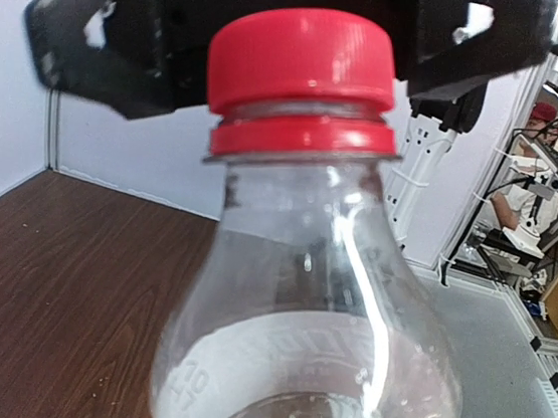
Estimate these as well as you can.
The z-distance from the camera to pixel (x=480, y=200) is 65.8 cm.
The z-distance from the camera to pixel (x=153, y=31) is 9.0 cm.
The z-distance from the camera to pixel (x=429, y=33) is 8.9 cm.
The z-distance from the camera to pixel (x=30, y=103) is 61.4 cm.
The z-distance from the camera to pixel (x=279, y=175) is 5.6 cm.
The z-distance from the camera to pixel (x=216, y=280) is 6.1 cm.
